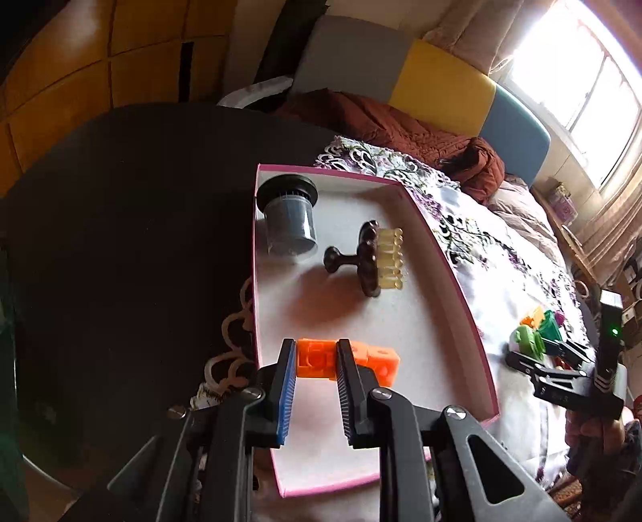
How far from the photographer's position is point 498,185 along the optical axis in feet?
1.95

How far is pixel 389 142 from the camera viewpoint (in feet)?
1.79

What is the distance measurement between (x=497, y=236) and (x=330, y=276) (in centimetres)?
39.3

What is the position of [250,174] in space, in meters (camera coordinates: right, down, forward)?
(-0.082, -0.135, 0.286)

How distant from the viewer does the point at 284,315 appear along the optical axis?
0.623ft

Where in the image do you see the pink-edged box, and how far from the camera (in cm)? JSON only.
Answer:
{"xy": [428, 294], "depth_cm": 23.6}

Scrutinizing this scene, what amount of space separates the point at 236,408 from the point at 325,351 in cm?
6.2

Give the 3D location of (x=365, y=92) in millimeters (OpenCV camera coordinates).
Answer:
(187, -703, 713)

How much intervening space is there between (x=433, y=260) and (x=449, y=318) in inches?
2.58

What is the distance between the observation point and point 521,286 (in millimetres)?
322

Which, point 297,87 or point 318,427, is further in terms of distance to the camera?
point 297,87

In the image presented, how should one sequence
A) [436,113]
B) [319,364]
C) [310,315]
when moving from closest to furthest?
[319,364] < [310,315] < [436,113]

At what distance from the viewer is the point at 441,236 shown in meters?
0.31

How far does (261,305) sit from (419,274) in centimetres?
16.7

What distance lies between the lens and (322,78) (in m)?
0.71

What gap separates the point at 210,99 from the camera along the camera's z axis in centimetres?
94.0

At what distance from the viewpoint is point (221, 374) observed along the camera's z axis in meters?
0.15

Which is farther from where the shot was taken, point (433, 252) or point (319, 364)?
point (433, 252)
